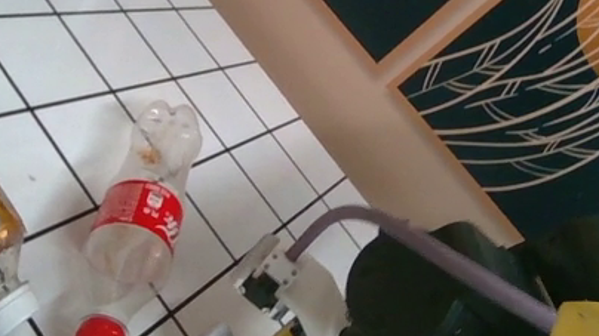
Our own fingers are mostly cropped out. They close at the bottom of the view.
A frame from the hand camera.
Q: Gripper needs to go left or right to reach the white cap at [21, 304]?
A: In this image, the white cap at [21, 304] sits on the gripper's left.
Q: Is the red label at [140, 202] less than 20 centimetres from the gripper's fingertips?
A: Nope.
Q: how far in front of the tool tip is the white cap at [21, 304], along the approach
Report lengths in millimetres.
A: Projected onto the approach axis, the distance from the fingertips to the white cap at [21, 304] comes to 173 millimetres.
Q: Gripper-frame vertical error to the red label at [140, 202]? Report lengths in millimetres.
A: In gripper coordinates, the vertical correction needed to align with the red label at [140, 202] is 164 millimetres down.
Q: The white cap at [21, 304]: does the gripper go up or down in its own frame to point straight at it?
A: To aim directly at the white cap at [21, 304], the end effector must shift, in its own frame, down.
